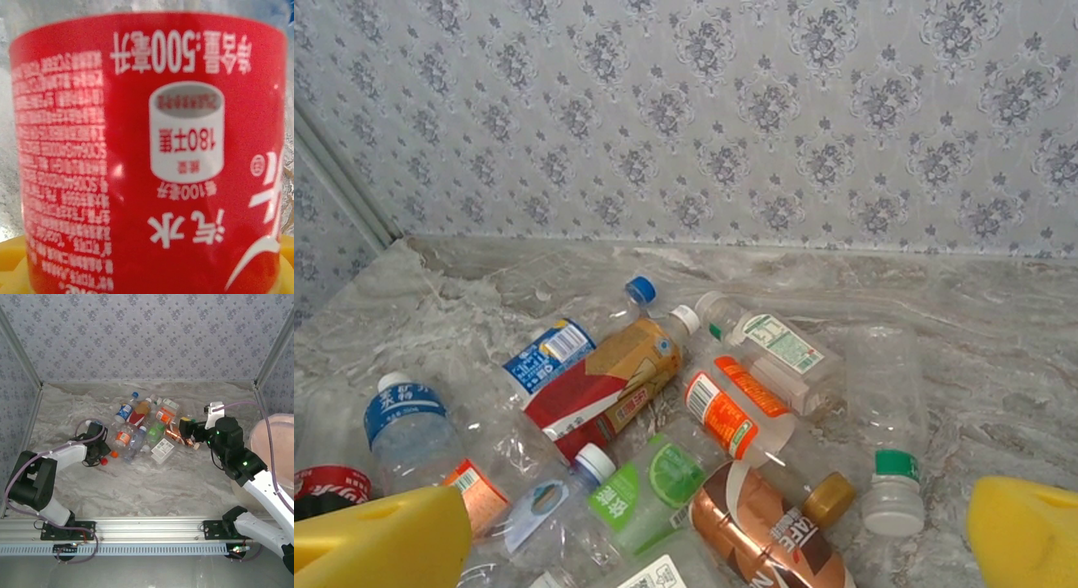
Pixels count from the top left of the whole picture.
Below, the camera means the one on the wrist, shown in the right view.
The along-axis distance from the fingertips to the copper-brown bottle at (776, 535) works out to 16.1 cm.
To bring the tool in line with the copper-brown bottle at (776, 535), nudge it right.
